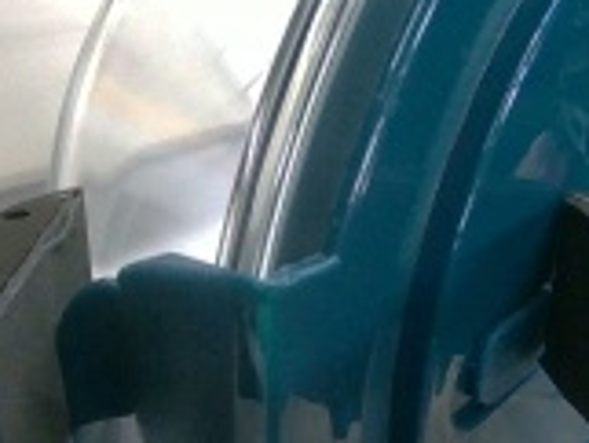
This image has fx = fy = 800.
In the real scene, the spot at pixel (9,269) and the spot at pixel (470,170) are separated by 5.1cm, point to point.
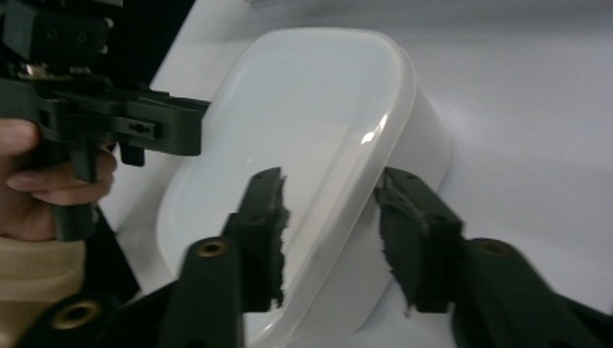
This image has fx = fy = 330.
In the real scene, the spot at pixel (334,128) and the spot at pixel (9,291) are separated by 26.8cm, point to point.
